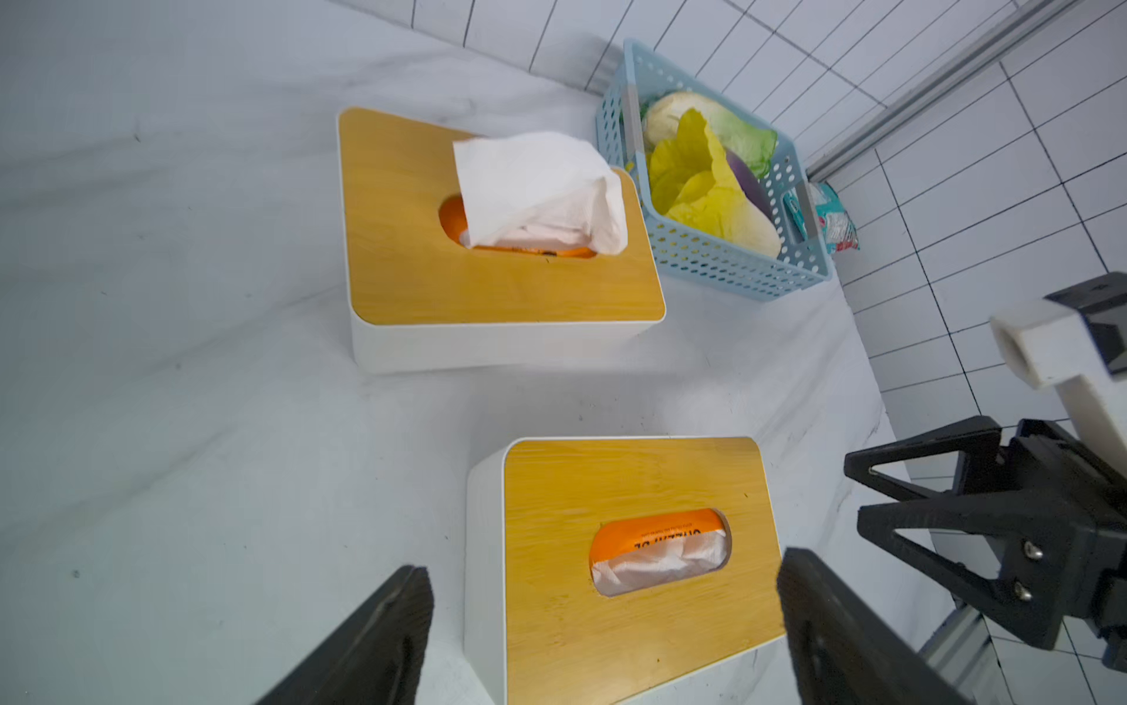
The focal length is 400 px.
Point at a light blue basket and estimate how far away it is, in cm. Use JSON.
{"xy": [694, 255], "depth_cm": 41.3}
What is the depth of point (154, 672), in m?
0.191
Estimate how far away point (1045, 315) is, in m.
0.167
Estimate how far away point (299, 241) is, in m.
0.279
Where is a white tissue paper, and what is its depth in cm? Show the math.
Pixel: (542, 189)
Edge pixels: (540, 132), (540, 248)
Span in the image = 248 - 132 = 116 px
True span ~ 6.3 cm
Distance from the camera = focal length * true span / span in the image = 400 * 6.3 / 116 = 21.7 cm
